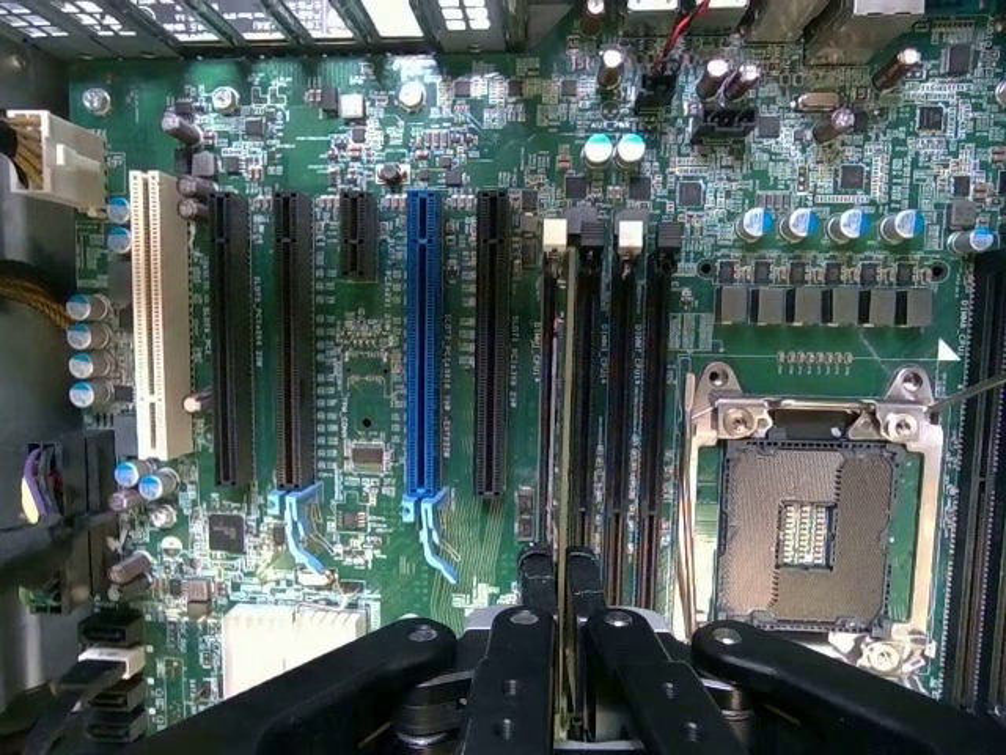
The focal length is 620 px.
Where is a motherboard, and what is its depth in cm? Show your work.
Pixel: (626, 294)
Edges: (78, 382), (970, 344)
Apparent span = sqrt((970 - 78)^2 + (382 - 344)^2) = 893 px
Actual span: about 27.2 cm
Depth = focal length * actual span / apparent span = 620 * 27.2 / 893 = 18.9 cm
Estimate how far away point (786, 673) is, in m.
0.088
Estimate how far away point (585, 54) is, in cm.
18.1
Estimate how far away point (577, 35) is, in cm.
18.1
